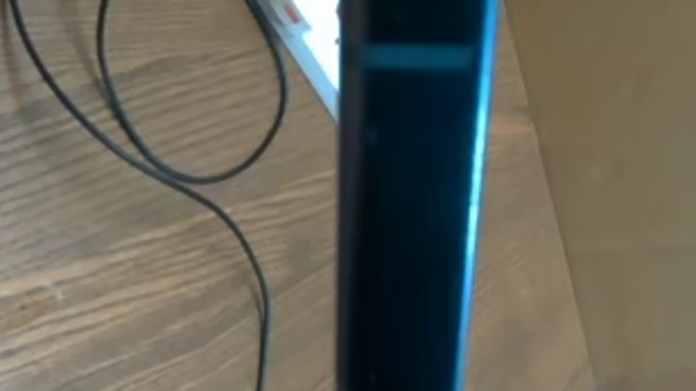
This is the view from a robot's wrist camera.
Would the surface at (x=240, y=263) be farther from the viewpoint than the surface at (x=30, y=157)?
yes
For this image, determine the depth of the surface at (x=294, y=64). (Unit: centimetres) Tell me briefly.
65.7 centimetres from the camera.
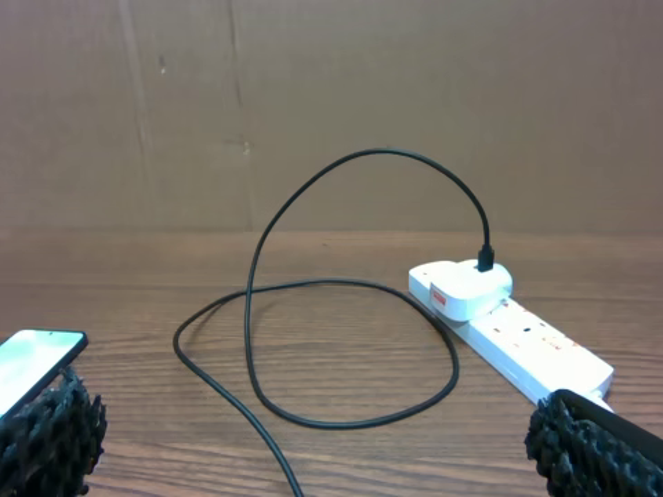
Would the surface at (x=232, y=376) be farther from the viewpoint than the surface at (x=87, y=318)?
no
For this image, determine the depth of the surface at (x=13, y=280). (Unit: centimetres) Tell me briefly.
53.4 centimetres from the camera.
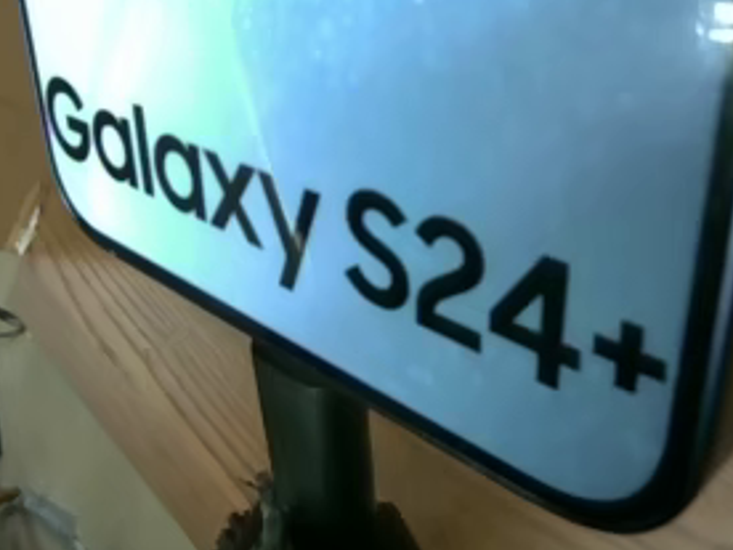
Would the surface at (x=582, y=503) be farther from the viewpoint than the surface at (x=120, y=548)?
no
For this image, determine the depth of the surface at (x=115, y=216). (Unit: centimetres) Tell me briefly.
8.7 centimetres from the camera.
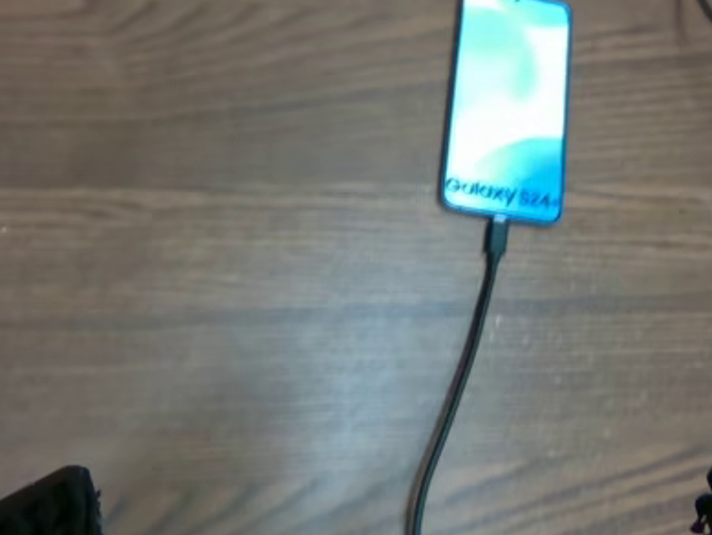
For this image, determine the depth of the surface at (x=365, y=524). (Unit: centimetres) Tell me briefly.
30.5 centimetres from the camera.
